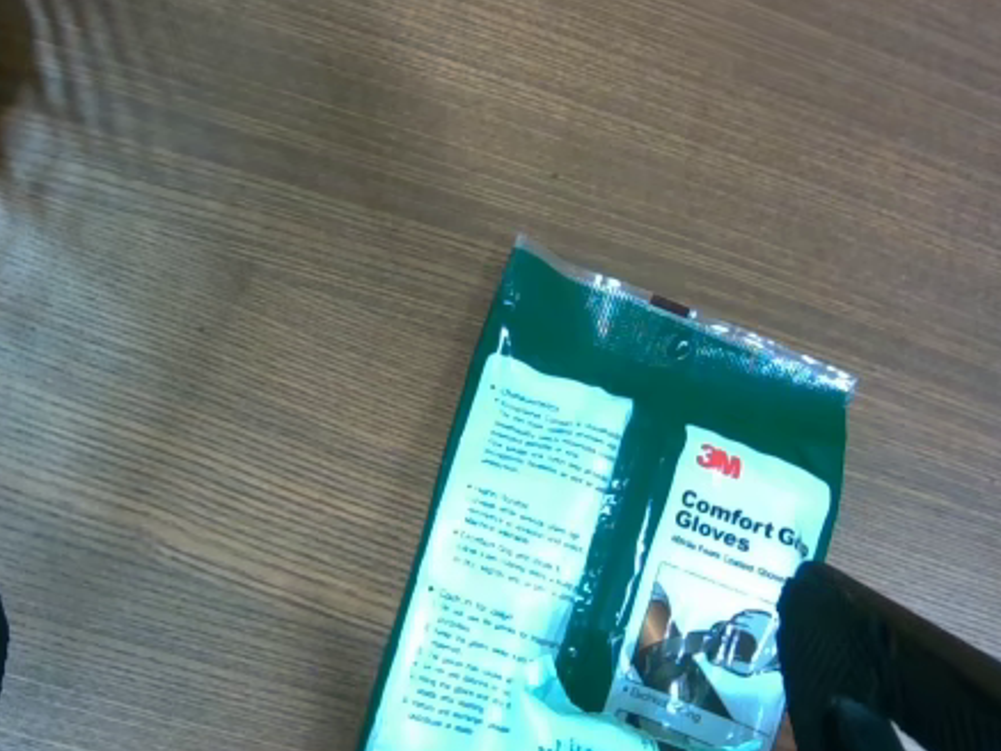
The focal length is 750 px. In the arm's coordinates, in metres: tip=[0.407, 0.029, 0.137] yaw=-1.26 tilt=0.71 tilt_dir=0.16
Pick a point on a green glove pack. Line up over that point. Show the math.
Green glove pack: at (637, 495)
Going straight down, the gripper lands at: (331, 562)
Offset right in the picture ≈ 0.097 m
Offset up in the picture ≈ 0.022 m
Picture right, in the arm's axes = (cos(yaw), sin(yaw)) = (cos(-1.26), sin(-1.26)) = (0.306, -0.952)
Picture up, in the arm's axes = (-sin(yaw), cos(yaw)) = (0.952, 0.306)
Move = offset right × picture right + offset up × picture up = 0.097 × (0.306, -0.952) + 0.022 × (0.952, 0.306) = (0.051, -0.086) m
Target = tip + move = (0.407, 0.029) + (0.051, -0.086) = (0.458, -0.057) m
Length of the move = √(0.051² + (-0.086)²) = 0.100 m
Lined up already (within 0.02 m)? 0.100 ≥ 0.02, so no
